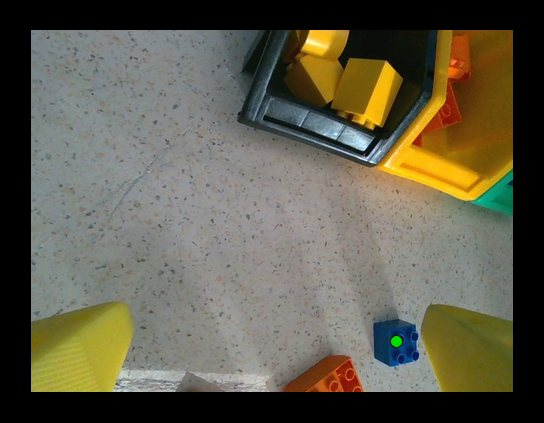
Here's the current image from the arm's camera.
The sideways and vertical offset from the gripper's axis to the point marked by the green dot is 4.1 inches right and 5.5 inches down.
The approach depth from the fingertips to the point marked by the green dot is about 4.2 inches.
